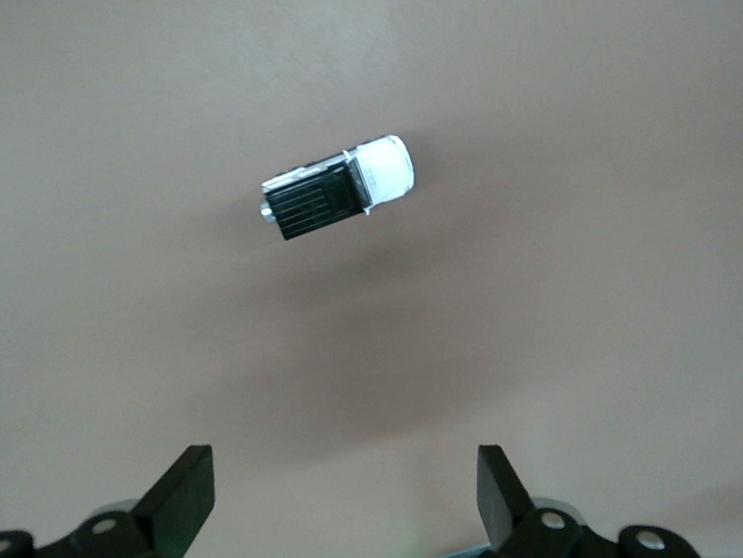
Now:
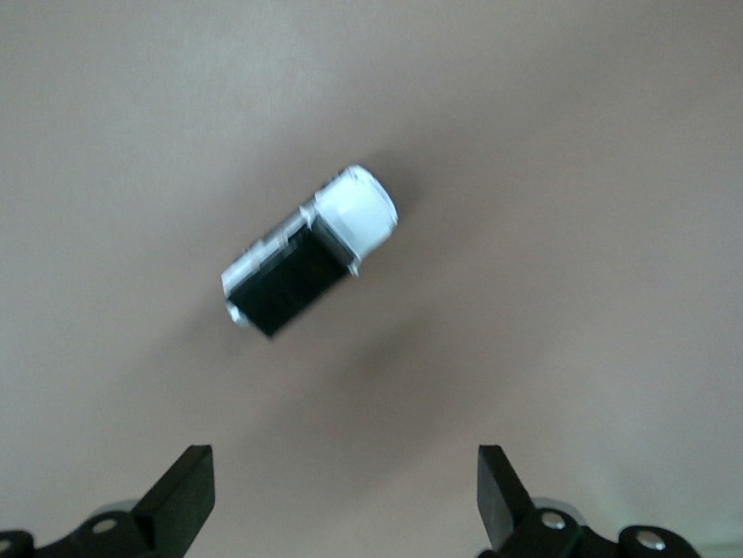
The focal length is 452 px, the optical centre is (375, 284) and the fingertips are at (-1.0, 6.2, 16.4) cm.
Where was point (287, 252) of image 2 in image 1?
[323, 179]
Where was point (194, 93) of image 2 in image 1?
[296, 35]
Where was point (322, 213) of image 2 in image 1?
[359, 160]
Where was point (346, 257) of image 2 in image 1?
[365, 199]
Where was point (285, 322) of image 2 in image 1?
[302, 234]
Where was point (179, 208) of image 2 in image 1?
[251, 118]
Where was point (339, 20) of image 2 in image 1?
[423, 22]
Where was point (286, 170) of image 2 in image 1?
[342, 119]
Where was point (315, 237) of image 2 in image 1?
[349, 175]
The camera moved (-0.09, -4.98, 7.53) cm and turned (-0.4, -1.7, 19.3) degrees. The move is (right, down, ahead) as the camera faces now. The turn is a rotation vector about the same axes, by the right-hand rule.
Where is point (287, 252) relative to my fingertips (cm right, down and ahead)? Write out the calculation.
Match in image 1: (323, 179)
Lens distortion: small
Without the rotation = (323, 179) rotated by (0.4, 1.7, -19.3) degrees = (304, 197)
Shift in y = 197 − 252 = -55 px
Pixels from centre = 197 − 284 = -87 px
Depth = (focal length × move down − pixels from centre × move ahead) / shift = (452 × (-4.98) − (-87) × 7.53) / (-55) = (-2250.96 − (-655.11)) / (-55) = -1595.85 / (-55) = 29.0 cm
Right of the camera = (x − centre x) × depth / focal length = (287 − 375) × 29.0 / 452 = -5.6 cm
Down from the camera = (y − centre y) × depth / focal length = (252 − 284) × 29.0 / 452 = -2.1 cm
From the fingertips = (right, down, depth) − fingertips = (-5.6, -2.1, 29.0) − (-1.0, 6.2, 16.4) = (-4.6, -8.3, 12.6) cm
Would closing now pinch that exact spot? no
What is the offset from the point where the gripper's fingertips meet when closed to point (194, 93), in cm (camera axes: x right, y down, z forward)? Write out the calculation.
Match in image 1: (296, 35)
Lens distortion: small
Without the rotation = (296, 35) rotated by (0.4, 1.7, -19.3) degrees = (231, 71)
Shift in x = 231 − 194 = 37 px
Pixels from centre = 231 − 375 = -144 px
Depth = (focal length × move right − pixels from centre × move ahead) / shift = (452 × (-0.09) − (-144) × 7.53) / 37 = (-40.68 − (-1084.32)) / 37 = 1043.64 / 37 = 28.2 cm
Right of the camera ≈ -11.4 cm
Down from the camera ≈ -12.0 cm
From the fingertips = (right, down, depth) − fingertips = (-11.4, -12.0, 28.2) − (-1.0, 6.2, 16.4) = (-10.4, -18.2, 11.8) cm
Would closing now pinch that exact spot? no
